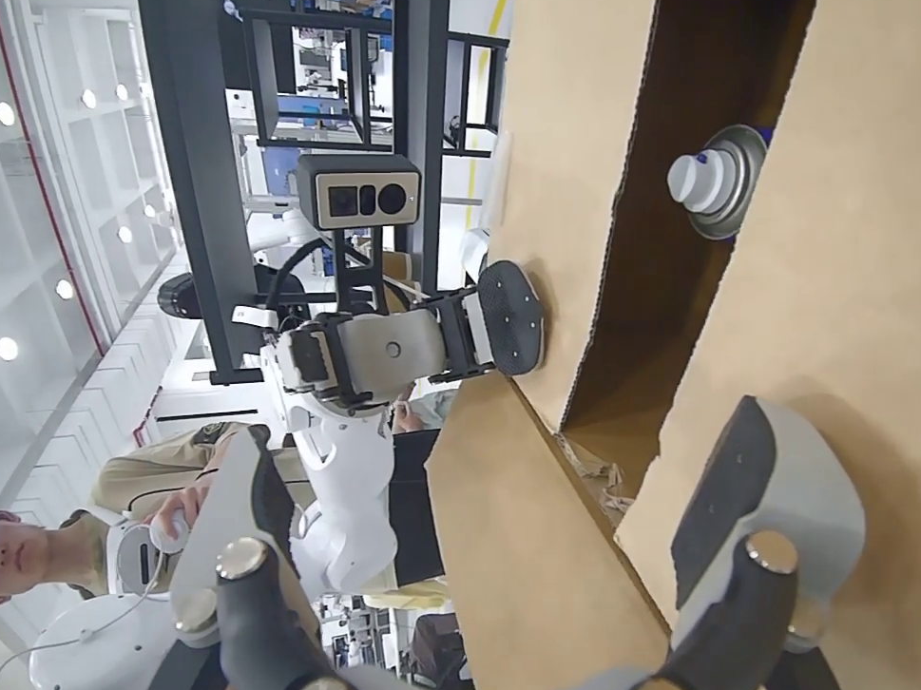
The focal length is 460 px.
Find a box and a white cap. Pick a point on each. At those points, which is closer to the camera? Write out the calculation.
Box: pixel (916, 258), depth: about 7.5 cm
White cap: pixel (711, 178), depth: about 16.1 cm
Comparison: 7.5 < 16.1
Closer: box
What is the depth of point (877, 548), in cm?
8.8
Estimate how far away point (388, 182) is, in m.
0.264
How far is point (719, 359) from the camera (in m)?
0.120
